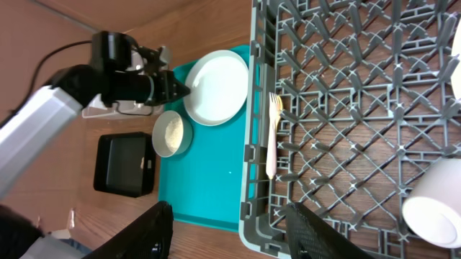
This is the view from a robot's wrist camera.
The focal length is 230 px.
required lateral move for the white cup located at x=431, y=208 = Right
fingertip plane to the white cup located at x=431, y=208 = 11.2 cm
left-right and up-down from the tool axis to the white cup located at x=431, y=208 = Right by 20.7 cm, down by 10.2 cm
